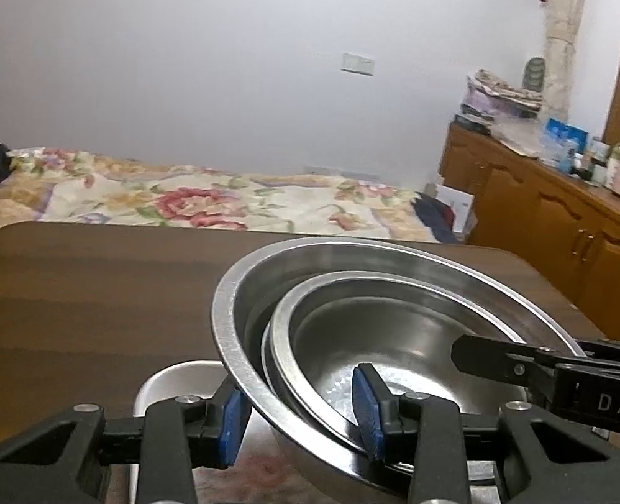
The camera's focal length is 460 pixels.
Input: I'm wondering how far pixel [243, 146] is from the bowls at [383, 330]. Measure in feet.
Output: 7.1
Input: I'm wondering how far the bed at [203, 200] is from the cabinets at [569, 219]. Measure in feet.
Output: 4.3
Input: I'm wondering how far pixel [444, 30] is from the worktop at [66, 312]. Measure in feet.
Output: 7.9
Input: I'm wondering how far pixel [178, 496] is from pixel [496, 233]. Measure in feet.
Output: 7.1
Input: I'm wondering how far pixel [103, 107] is from pixel [527, 336]. Measure in feet.
Output: 7.3
Input: What's the distance from my viewpoint to the cabinets at [569, 219], in feet?
Output: 5.1
Input: is the worktop at [66, 312] more distant from the lens than the bed at [203, 200]
(Y/N)
Output: N.
Input: The bowls at [383, 330] — depth, in feet?
Output: 0.7
